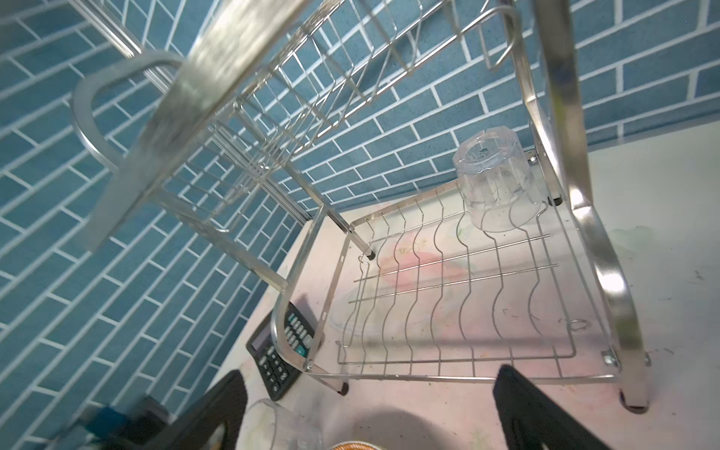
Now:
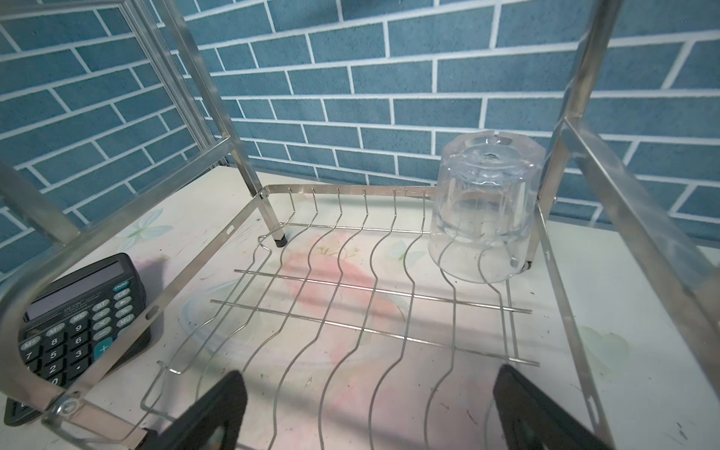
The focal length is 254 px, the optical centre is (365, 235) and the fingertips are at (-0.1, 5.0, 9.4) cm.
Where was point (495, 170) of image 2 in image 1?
[488, 160]
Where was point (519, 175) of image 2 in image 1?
[503, 156]
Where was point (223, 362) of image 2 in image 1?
[368, 338]
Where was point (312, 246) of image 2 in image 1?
[394, 250]
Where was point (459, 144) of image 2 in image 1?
[462, 150]
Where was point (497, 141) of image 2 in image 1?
[485, 139]
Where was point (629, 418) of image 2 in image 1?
[653, 281]
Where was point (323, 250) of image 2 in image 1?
[401, 250]
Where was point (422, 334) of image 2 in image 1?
[480, 275]
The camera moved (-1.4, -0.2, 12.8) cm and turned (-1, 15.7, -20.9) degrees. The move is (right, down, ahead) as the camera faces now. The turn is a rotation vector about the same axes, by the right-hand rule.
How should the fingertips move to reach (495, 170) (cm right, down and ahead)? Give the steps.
Match in image 1: (488, 160)
Lens distortion: small
With the camera's turn undone = (488, 160) rotated by (1, -15.7, 20.9) degrees = (429, 195)
Disparity in x = 429 - 495 = -66 px
Pixels from centre = 429 - 365 = 64 px
Depth = (focal length * move right - pixels from centre * move ahead) / disparity = (254 * (-1.4) - 64 * 12.8) / (-66) = (-355.6 - 819.2) / (-66) = -1174.8 / (-66) = 17.8 cm
Right of the camera ~ 9.1 cm
Down from the camera ~ -4.3 cm
From the fingertips = (right, down, depth) - fingertips = (9.1, -4.3, 17.8) - (-0.1, 5.0, 9.4) = (9.2, -9.3, 8.4) cm
Is that point where the fingertips would close? no
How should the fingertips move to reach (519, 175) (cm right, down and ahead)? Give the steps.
Match in image 1: (503, 156)
Lens distortion: small
With the camera's turn undone = (503, 156) rotated by (1, -15.7, 20.9) degrees = (441, 197)
Disparity in x = 441 - 519 = -78 px
Pixels from centre = 441 - 365 = 76 px
Depth = (focal length * move right - pixels from centre * move ahead) / disparity = (254 * (-1.4) - 76 * 12.8) / (-78) = (-355.6 - 972.8) / (-78) = -1328.4 / (-78) = 17.0 cm
Right of the camera ~ 10.2 cm
Down from the camera ~ -3.8 cm
From the fingertips = (right, down, depth) - fingertips = (10.2, -3.8, 17.0) - (-0.1, 5.0, 9.4) = (10.3, -8.8, 7.6) cm
Is that point where the fingertips would close? no
